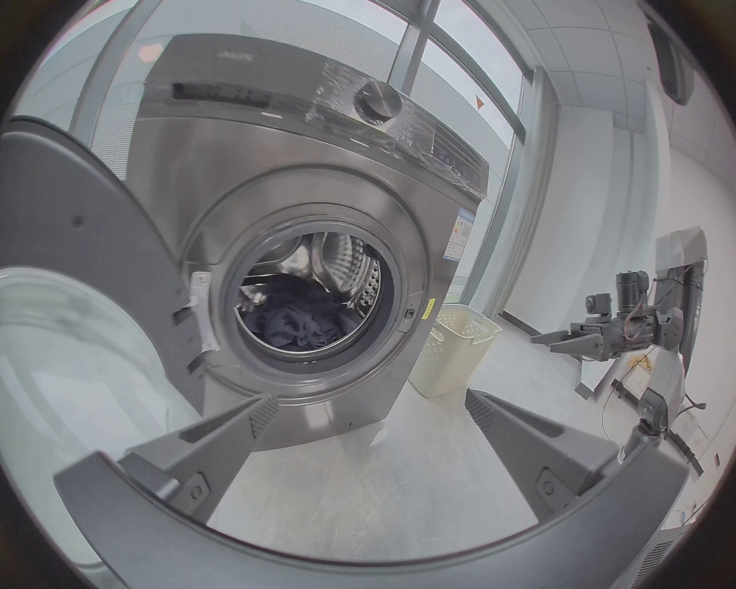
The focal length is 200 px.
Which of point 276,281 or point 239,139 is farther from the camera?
point 276,281

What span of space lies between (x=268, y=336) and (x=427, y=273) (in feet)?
1.328

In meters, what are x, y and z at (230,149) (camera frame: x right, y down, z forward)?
(-0.149, -0.157, 0.161)

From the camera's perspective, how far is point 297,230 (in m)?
0.244

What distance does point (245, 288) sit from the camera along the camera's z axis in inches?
20.30

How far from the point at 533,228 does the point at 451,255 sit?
215.2 centimetres

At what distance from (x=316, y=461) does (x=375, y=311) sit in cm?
47.3

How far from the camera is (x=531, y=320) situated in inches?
74.98

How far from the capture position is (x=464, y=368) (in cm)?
79.8

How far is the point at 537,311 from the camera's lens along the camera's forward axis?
72.81 inches

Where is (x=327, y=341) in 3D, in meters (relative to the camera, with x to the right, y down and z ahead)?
(-0.100, 0.119, 0.485)

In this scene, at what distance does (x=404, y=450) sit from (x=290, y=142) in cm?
81.1

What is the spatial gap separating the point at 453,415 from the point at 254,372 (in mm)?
798

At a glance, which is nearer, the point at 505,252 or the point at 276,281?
the point at 276,281

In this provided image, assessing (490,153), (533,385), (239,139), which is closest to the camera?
(239,139)

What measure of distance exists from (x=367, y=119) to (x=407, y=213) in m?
0.153

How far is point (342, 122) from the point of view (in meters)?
0.193

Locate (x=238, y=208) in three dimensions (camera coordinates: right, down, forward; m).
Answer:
(-0.153, -0.102, 0.201)

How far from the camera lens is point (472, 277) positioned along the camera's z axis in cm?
190.1

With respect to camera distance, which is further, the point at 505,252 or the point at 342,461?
the point at 505,252

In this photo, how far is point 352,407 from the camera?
1.621 feet

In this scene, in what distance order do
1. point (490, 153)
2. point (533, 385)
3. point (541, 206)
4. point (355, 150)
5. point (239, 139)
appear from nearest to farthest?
point (239, 139) → point (355, 150) → point (533, 385) → point (490, 153) → point (541, 206)

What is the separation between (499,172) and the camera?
148.0 cm
